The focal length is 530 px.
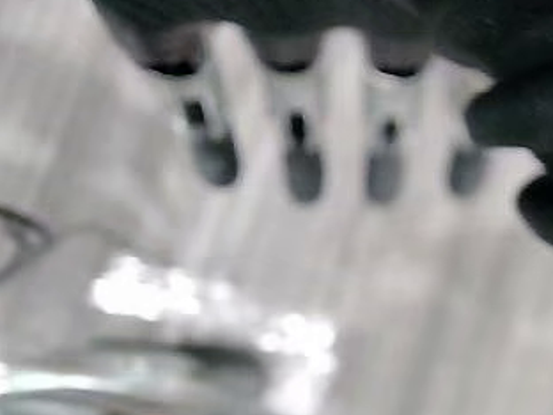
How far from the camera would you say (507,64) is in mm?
65

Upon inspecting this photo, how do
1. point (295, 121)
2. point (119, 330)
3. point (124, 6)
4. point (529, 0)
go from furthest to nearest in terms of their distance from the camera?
point (119, 330)
point (295, 121)
point (124, 6)
point (529, 0)

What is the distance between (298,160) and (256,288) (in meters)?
0.41

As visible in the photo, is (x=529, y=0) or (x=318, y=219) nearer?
(x=529, y=0)

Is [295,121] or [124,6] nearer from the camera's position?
[124,6]

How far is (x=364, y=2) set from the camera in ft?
0.32

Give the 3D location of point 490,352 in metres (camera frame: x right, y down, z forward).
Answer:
(0.250, 0.167, 0.592)

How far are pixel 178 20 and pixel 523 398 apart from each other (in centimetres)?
62.9

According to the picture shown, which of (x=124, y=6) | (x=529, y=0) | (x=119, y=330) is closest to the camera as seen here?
(x=529, y=0)

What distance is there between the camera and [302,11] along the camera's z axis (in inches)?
3.83

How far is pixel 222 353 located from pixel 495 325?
31.8cm

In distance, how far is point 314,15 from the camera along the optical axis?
0.321 feet

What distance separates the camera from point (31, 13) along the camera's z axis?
1.997 feet

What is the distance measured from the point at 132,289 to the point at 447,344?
352 millimetres

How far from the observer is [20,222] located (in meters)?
0.57

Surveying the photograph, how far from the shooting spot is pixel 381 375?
0.57 m

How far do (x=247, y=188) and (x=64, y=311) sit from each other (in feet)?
0.74

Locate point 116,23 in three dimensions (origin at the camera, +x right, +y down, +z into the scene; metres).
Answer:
(-0.029, -0.032, 0.108)

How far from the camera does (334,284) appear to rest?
0.58m

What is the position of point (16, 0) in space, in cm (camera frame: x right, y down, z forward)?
(-25.8, -20.1, 61.0)

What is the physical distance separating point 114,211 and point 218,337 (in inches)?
6.60

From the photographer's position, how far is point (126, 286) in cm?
56.2

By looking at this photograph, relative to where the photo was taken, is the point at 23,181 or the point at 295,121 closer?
the point at 295,121
